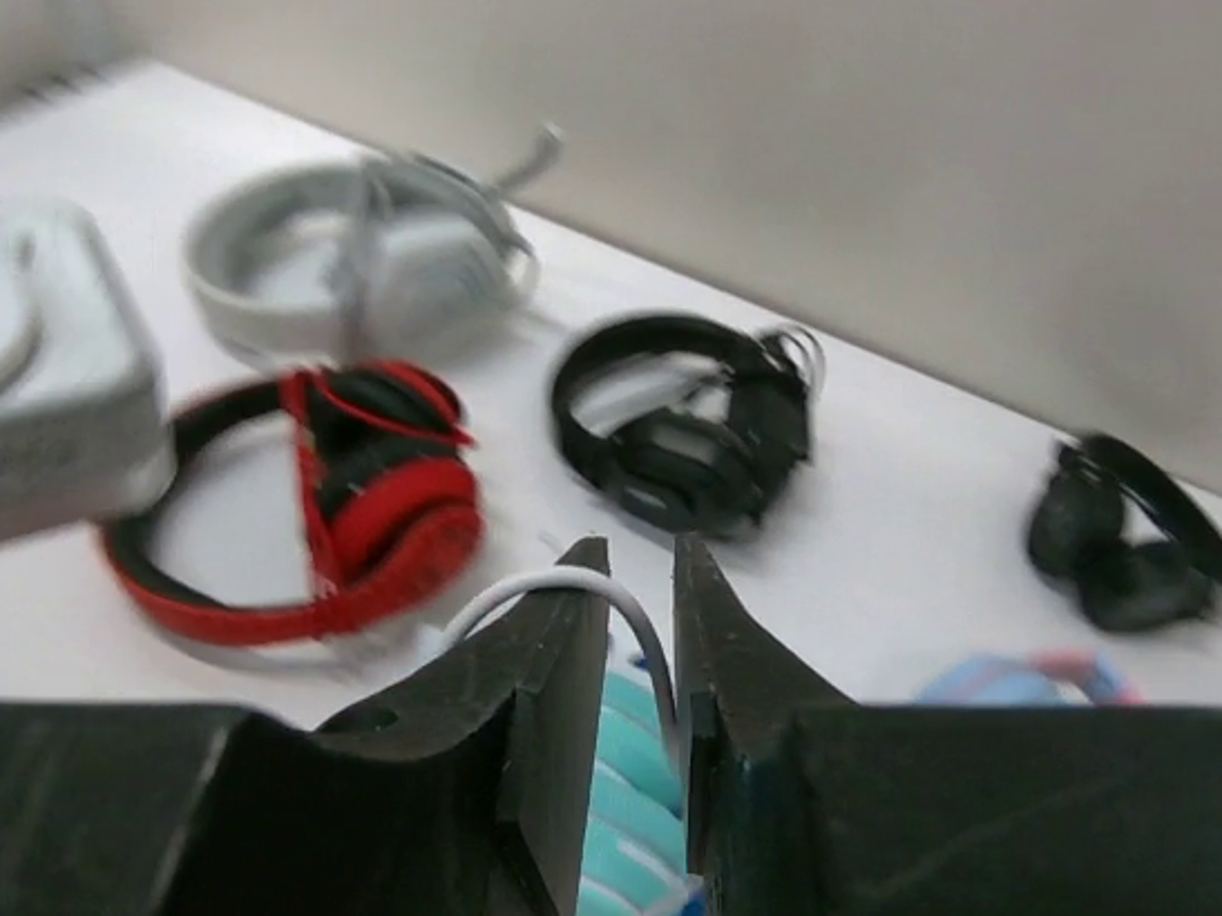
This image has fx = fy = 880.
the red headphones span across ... 18 cm.
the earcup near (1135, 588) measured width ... 7 cm.
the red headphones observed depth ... 41 cm.
